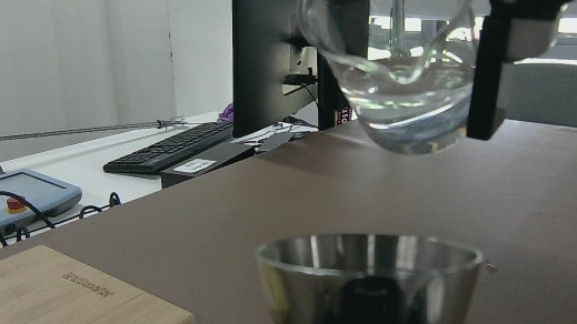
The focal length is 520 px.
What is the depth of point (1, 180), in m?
1.04
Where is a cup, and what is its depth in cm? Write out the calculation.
Position in the image: (385, 2)
Edges: (305, 36), (475, 38)
Size in the image = sqrt((475 - 305)^2 + (38 - 36)^2) = 170 px
True size: about 4.9 cm
Depth = focal length * true size / size in the image = 520 * 4.9 / 170 = 15.0 cm
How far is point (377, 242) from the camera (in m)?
0.24
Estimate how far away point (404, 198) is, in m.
0.76
